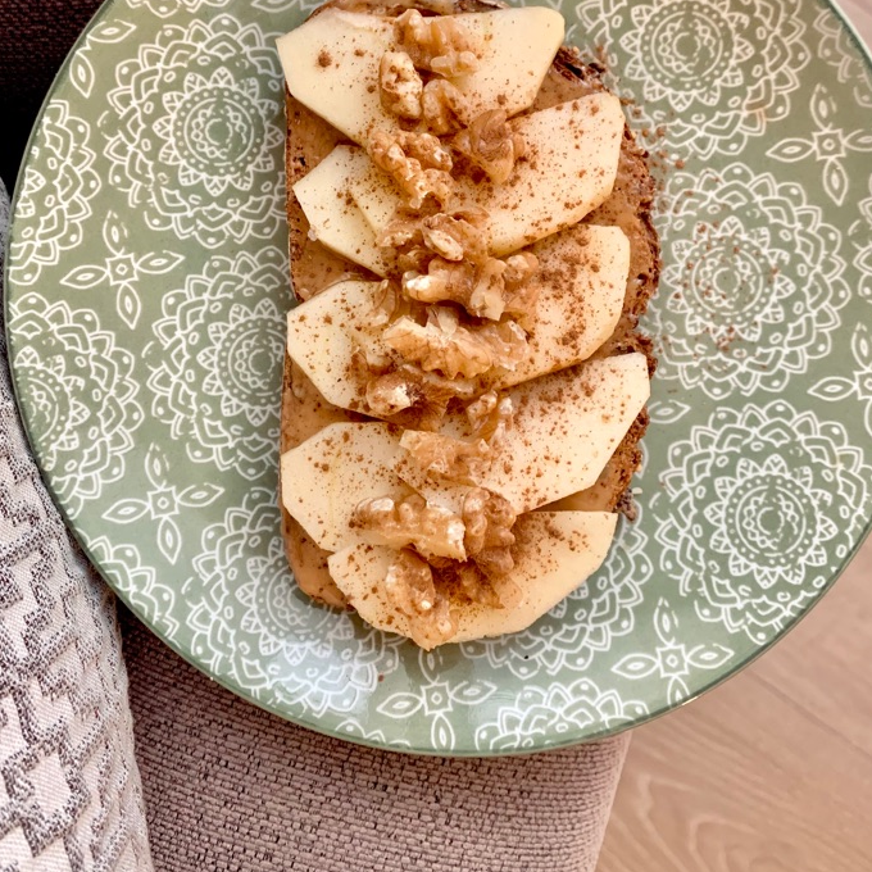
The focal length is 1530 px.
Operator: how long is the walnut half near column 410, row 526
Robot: Approx. 0.023 meters.
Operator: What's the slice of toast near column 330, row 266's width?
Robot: Approx. 0.080 meters.
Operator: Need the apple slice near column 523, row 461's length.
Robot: Approx. 0.080 meters.
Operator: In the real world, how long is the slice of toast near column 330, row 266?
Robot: Approx. 0.137 meters.
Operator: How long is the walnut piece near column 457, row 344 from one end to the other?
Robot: Approx. 0.030 meters.
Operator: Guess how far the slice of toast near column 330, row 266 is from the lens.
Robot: Approx. 0.340 meters.
